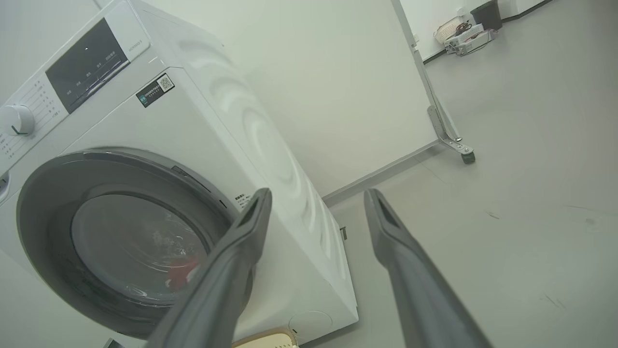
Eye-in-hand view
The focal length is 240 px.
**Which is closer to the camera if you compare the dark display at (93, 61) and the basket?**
dark display

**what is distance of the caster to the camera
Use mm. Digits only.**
865

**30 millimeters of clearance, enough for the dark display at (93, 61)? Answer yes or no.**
No

